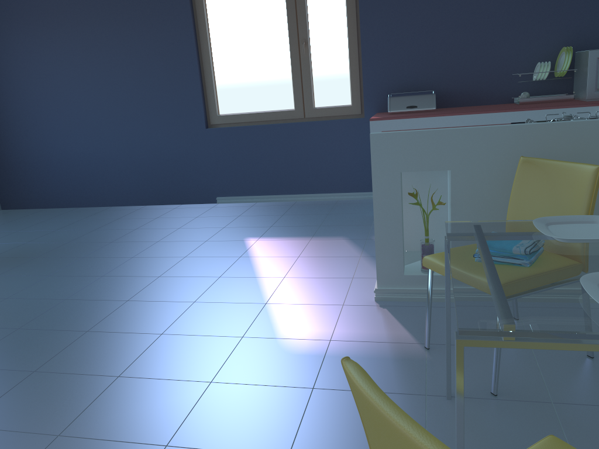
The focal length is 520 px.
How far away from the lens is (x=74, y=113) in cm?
508

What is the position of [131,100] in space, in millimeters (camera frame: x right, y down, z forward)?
(-1590, -1175, 4905)

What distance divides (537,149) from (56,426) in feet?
6.92

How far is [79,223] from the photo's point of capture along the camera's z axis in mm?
4678

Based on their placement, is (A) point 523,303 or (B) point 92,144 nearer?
(A) point 523,303

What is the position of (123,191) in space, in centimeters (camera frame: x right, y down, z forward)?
(-176, -33, 520)

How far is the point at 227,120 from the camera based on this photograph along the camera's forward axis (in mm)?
4786

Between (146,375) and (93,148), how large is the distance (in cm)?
370

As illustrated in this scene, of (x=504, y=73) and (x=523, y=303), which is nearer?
(x=523, y=303)

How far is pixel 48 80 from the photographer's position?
5051 millimetres

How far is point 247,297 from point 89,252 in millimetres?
1646

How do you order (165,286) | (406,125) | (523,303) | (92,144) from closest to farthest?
1. (523,303)
2. (165,286)
3. (406,125)
4. (92,144)

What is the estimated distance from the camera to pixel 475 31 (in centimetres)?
408

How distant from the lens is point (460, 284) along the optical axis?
113 centimetres

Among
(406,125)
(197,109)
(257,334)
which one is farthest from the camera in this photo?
(197,109)

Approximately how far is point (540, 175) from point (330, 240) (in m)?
1.77

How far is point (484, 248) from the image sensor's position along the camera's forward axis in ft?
4.40

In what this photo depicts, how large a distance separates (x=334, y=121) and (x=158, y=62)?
1.71 m

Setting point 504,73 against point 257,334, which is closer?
point 257,334

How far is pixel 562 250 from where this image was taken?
1.28 meters

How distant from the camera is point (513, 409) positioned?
1627 millimetres

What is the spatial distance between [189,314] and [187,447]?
1007mm

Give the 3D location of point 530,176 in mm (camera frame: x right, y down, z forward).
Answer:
(869, -181, 1948)
